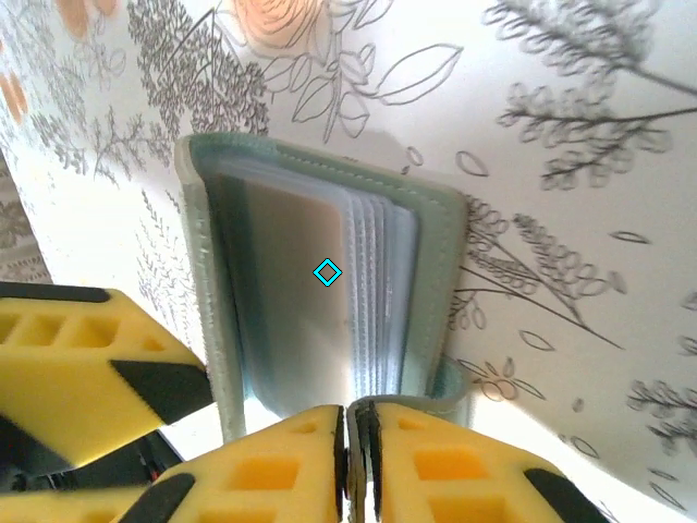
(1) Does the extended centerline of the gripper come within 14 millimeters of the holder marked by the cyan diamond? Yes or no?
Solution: No
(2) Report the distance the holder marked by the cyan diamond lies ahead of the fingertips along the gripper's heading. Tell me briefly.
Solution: About 22 millimeters.
